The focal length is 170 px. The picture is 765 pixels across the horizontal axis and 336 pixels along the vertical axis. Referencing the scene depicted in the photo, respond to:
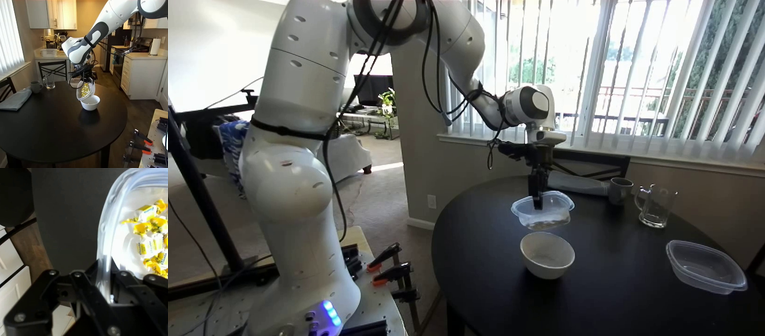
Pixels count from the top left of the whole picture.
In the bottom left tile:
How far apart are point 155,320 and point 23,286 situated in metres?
2.143

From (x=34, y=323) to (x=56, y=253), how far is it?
1.474 ft

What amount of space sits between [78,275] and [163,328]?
64 millimetres

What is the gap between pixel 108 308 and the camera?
0.276ft

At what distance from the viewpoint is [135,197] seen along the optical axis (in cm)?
20.2

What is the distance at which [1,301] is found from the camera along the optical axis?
176.9cm

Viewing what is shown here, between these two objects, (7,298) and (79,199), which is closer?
(79,199)

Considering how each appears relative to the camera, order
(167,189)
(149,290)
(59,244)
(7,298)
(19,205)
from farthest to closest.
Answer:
(7,298) > (19,205) > (59,244) > (167,189) > (149,290)

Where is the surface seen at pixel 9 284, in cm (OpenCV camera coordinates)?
(-81.0, 35.3, 182.0)

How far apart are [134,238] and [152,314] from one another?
0.480 ft

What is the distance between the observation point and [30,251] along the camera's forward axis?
1.840 m

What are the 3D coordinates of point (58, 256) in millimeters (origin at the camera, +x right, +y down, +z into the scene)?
(-81, 14, 532)

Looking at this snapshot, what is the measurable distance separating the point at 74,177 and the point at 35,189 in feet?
0.389

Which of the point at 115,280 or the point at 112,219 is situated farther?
the point at 112,219

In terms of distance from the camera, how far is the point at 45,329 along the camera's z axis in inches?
3.38

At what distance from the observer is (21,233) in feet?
5.715

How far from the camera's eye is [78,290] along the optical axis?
107 mm

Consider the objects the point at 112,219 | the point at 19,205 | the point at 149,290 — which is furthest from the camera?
the point at 19,205

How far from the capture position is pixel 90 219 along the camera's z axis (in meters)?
0.413

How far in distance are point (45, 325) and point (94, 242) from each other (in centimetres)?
36.6

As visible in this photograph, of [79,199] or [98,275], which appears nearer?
[98,275]

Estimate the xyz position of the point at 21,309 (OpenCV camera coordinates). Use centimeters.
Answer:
(-3.3, 3.0, 8.8)

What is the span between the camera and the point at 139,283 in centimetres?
11.5
